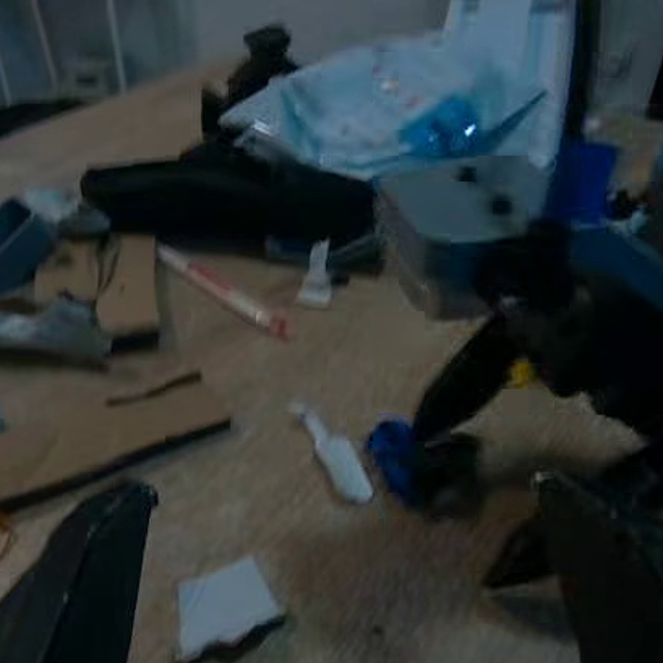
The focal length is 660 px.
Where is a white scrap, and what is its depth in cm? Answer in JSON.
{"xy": [224, 605], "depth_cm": 24.8}
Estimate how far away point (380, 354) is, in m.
0.363
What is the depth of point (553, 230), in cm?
18.2
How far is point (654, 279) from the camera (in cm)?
18.9
